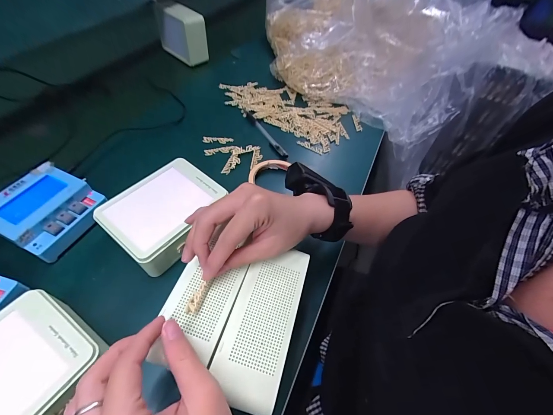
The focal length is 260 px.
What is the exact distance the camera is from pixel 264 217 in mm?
213

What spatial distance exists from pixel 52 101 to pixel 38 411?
1.778 feet

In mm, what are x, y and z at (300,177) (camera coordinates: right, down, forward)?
(28, -35, 307)

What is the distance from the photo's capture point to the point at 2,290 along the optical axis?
280 mm

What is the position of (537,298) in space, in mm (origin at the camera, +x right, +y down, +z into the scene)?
(137, 47, 136)

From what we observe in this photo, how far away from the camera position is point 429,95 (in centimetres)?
59.5

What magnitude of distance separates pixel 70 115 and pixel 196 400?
23.16 inches

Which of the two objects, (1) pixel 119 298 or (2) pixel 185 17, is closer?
(1) pixel 119 298

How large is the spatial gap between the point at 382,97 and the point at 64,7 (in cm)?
88.5

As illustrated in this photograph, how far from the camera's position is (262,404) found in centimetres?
19.0

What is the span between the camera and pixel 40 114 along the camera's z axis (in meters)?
0.502

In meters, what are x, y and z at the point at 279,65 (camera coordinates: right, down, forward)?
(0.008, -0.333, 0.612)

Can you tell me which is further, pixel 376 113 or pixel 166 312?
pixel 376 113

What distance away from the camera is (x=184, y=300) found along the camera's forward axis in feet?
0.727

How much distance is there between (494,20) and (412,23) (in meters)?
0.342

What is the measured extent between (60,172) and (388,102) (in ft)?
2.042

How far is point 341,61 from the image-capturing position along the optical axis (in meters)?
0.610

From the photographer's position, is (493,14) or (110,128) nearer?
(110,128)

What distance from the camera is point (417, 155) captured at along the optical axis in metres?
0.619

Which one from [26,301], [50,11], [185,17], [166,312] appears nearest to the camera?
[166,312]

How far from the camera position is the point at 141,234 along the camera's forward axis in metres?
0.306

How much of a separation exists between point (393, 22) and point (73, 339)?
0.814 m

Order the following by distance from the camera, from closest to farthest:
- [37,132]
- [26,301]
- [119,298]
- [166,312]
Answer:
[166,312]
[26,301]
[119,298]
[37,132]
